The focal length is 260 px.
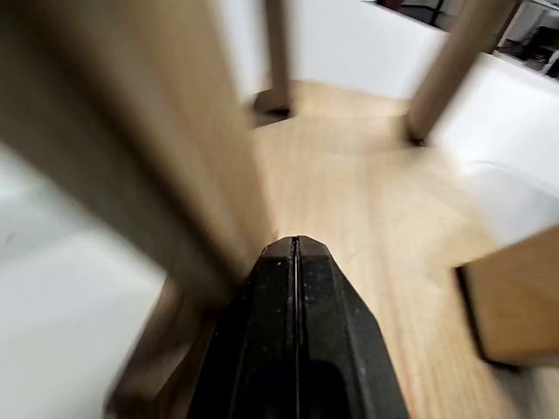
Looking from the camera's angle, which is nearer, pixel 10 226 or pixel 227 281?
pixel 227 281

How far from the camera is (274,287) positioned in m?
0.062

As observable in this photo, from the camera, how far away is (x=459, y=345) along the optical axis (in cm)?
9.1

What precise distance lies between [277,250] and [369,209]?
0.220 ft

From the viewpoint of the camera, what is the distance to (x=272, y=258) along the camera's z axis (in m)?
0.068

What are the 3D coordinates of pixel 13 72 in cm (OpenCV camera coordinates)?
(-3.3, -1.8, 3.1)

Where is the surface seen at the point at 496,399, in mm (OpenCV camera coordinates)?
(66, 54, 83)

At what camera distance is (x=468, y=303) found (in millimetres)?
101

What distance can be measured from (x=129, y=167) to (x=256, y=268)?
3.6 centimetres

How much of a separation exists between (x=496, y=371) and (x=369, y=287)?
48 millimetres

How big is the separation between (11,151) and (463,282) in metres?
0.132

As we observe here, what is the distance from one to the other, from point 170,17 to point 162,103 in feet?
0.045

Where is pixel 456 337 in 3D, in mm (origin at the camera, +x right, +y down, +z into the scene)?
(58, 38, 92)

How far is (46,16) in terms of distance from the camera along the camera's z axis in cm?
2.8

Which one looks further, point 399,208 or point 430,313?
point 399,208

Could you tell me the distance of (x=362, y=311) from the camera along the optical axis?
59mm

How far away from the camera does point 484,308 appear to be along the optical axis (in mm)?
95

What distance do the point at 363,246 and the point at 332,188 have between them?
0.111 ft

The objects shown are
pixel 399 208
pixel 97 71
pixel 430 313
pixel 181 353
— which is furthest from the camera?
pixel 399 208

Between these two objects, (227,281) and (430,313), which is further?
(430,313)

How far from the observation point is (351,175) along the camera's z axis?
138 mm

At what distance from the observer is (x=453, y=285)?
10.5cm

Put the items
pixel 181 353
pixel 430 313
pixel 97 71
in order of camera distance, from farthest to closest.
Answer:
1. pixel 430 313
2. pixel 181 353
3. pixel 97 71
